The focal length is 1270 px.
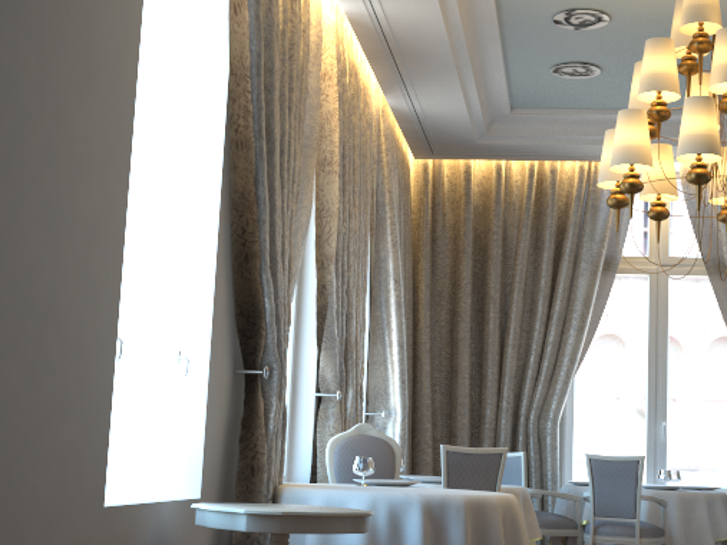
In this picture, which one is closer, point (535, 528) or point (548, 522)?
point (535, 528)

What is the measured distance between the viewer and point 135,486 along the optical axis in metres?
6.48

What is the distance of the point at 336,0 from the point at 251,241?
301cm

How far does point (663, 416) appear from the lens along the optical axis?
1273cm

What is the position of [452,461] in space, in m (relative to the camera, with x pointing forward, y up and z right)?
(8.51, -1.26, 0.60)

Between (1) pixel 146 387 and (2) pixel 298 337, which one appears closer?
(1) pixel 146 387

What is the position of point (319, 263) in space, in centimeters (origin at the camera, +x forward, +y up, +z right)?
(911, 7, -32)

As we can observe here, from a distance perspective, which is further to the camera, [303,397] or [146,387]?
[303,397]

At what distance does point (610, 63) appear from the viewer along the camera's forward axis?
10.5 meters

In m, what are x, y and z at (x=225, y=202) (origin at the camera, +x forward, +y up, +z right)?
(6.75, 0.37, -0.72)

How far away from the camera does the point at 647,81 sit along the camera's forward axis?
24.8 feet

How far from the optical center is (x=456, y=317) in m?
12.7

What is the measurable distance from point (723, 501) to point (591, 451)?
8199 mm

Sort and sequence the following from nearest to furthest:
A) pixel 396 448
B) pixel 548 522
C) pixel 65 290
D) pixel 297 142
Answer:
pixel 65 290, pixel 297 142, pixel 396 448, pixel 548 522

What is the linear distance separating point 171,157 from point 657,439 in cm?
756

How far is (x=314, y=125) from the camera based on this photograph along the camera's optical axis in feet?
27.2

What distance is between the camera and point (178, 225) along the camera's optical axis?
21.8 feet

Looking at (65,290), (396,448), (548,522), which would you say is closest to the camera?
(65,290)

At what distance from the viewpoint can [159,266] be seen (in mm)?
6636

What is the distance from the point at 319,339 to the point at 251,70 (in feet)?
9.59

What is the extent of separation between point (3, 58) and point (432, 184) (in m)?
9.28

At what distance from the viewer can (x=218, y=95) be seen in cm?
673

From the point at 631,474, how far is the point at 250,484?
4233 mm
